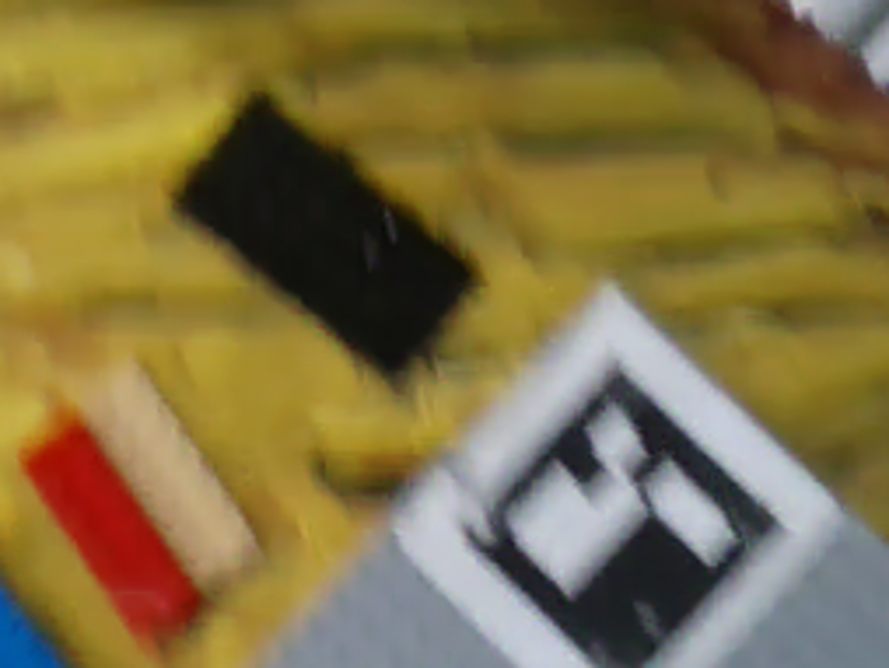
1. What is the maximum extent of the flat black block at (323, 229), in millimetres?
About 63 mm, I think.
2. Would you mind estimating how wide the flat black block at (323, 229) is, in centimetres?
Best guess: 3.0 cm.
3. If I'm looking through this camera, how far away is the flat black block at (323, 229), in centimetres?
The flat black block at (323, 229) sits about 33.8 cm away.
